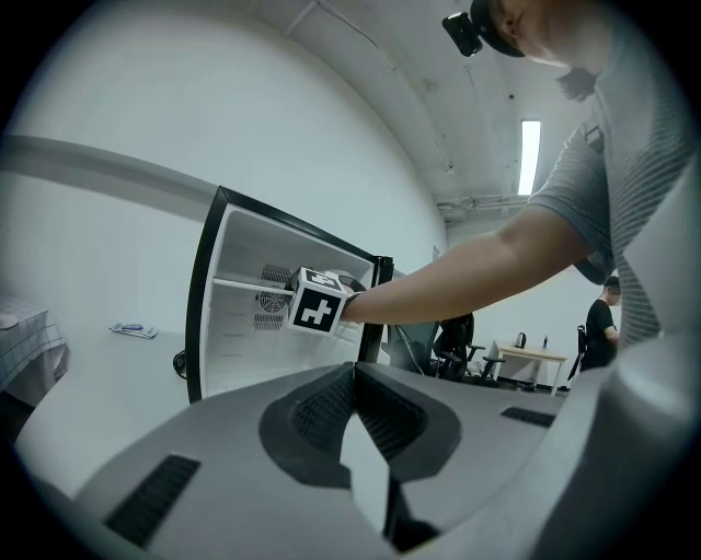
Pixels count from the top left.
In camera coordinates, the surface at (314,147) has a depth of 1.01 m.
In camera coordinates, the fridge located at (274,318) has a depth of 0.47 m.
In camera coordinates, the surface at (486,357) has a depth of 1.24 m.
In camera coordinates, the surface at (443,182) has a depth of 2.40 m.
In camera coordinates, the surface at (416,326) has a depth of 1.49 m.
In camera coordinates, the surface at (438,177) has a depth of 2.34 m.
In this photo, of the surface at (328,136) and the surface at (440,331), the more distant one is the surface at (440,331).
A string stretched from the surface at (438,177) to the fridge located at (274,318) would measure 3.14 m.
